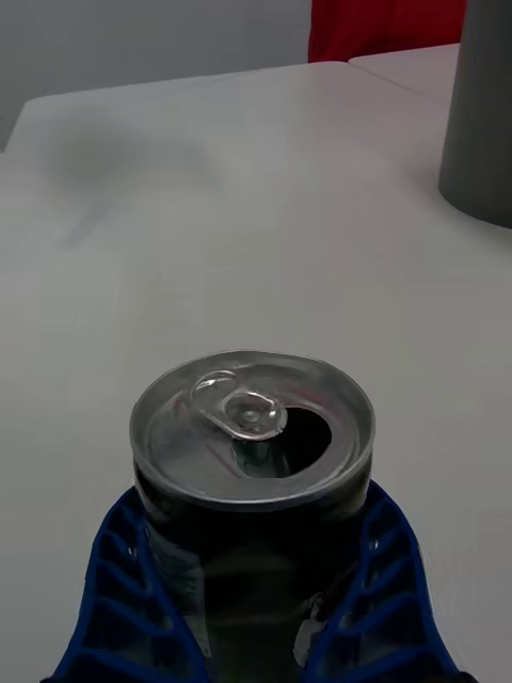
Q: How far does the surface at [424, 96] lie from the point of view of this shot?
A: 42.4 centimetres B: 60.0 centimetres C: 84.8 centimetres D: 119.9 centimetres
A: B
Q: Estimate the camera's range to the surface at [79, 447].
A: 44.9 centimetres B: 20.4 centimetres C: 30.3 centimetres D: 13.7 centimetres
A: B
Q: what depth is the surface at [339, 252] at
A: 68.2 centimetres B: 32.6 centimetres
A: B
Q: For this image, determine the depth of the surface at [449, 610].
A: 30.5 centimetres B: 14.8 centimetres
A: B
